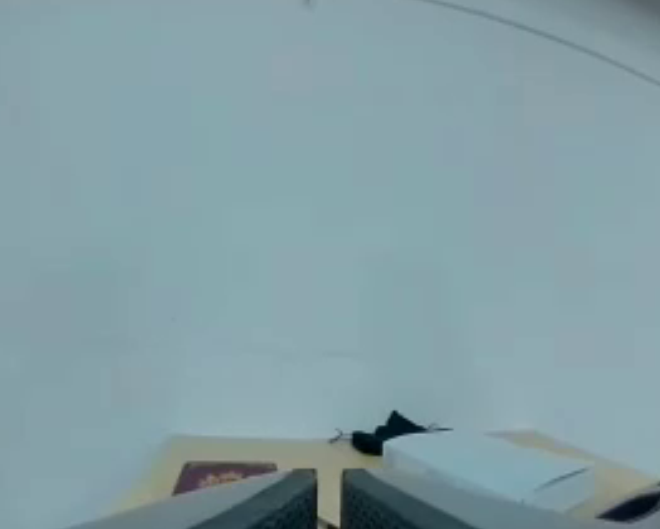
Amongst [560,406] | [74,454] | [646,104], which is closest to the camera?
[74,454]

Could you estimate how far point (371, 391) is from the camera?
91.5 centimetres

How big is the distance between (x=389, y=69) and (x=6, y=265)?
1.17 m

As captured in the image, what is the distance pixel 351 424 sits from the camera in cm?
89.5

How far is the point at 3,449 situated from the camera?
0.71m

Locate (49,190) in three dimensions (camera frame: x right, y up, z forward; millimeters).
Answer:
(-716, 199, 833)

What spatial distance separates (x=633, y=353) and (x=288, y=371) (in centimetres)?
116.2

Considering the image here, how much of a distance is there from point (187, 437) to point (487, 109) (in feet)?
4.07

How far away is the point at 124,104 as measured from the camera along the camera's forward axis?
89.8 centimetres

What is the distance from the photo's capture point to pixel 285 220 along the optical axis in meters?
0.93

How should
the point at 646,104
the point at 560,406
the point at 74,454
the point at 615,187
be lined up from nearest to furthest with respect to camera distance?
the point at 74,454
the point at 560,406
the point at 615,187
the point at 646,104

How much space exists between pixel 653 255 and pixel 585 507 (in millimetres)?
1114

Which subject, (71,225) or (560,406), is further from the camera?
(560,406)

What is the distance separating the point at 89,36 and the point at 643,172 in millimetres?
1933

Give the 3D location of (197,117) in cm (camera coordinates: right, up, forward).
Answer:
(-34.1, 38.8, 92.9)

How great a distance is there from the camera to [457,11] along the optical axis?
1.14 meters

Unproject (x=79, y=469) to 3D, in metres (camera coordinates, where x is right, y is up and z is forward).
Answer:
(-0.615, -0.501, 0.753)

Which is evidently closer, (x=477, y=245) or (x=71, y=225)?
(x=71, y=225)

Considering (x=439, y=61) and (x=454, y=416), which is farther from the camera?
(x=439, y=61)

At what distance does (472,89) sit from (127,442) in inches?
54.22

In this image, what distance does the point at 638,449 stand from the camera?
41.69 inches

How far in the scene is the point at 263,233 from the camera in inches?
36.18

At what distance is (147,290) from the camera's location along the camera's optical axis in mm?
849
